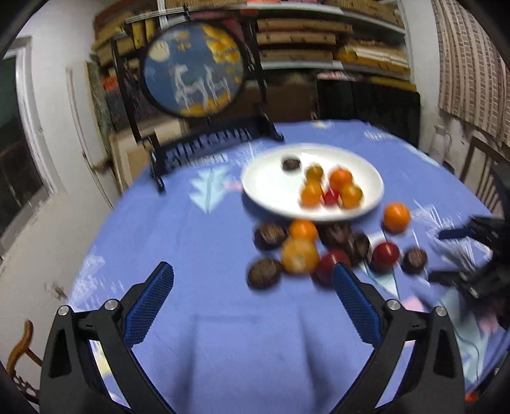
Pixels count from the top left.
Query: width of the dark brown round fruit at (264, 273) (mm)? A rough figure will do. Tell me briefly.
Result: About 35 millimeters across.
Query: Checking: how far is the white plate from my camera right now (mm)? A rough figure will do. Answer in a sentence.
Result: It's about 349 millimeters away.
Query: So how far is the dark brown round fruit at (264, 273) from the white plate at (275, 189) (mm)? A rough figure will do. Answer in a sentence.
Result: It comes to 184 millimeters.
